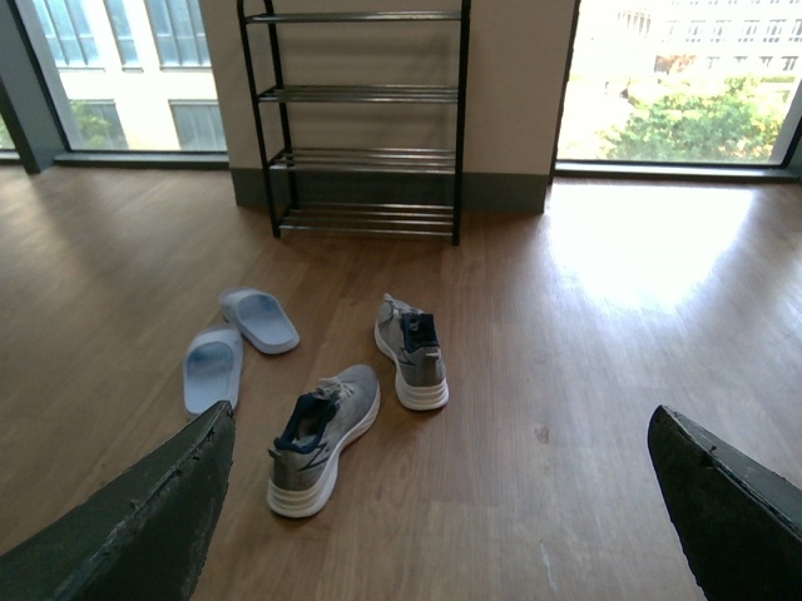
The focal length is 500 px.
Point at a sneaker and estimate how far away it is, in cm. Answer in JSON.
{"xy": [338, 412], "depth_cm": 71.6}
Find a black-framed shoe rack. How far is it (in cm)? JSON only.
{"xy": [435, 218], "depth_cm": 152.5}
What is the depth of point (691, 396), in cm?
85.5
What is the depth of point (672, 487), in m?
0.090
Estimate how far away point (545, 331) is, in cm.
101.8
